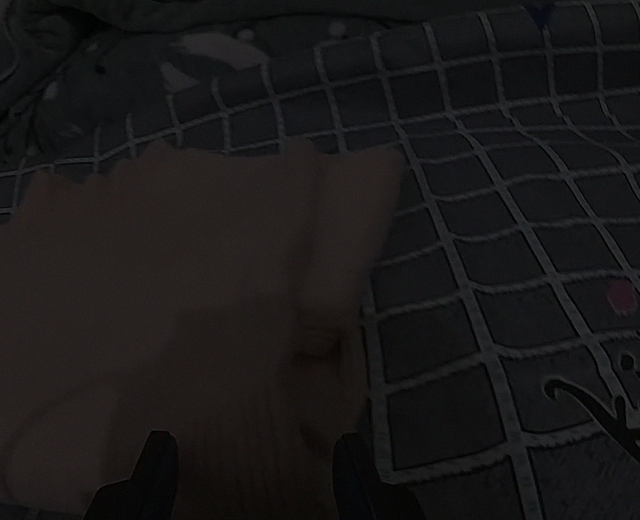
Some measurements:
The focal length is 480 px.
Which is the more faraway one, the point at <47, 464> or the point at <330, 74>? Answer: the point at <330, 74>
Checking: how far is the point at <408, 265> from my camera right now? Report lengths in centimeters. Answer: 22.0 cm
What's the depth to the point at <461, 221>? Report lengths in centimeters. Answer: 23.5 cm
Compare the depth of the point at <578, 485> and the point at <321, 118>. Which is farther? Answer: the point at <321, 118>
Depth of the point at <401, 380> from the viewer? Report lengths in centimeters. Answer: 16.6 cm
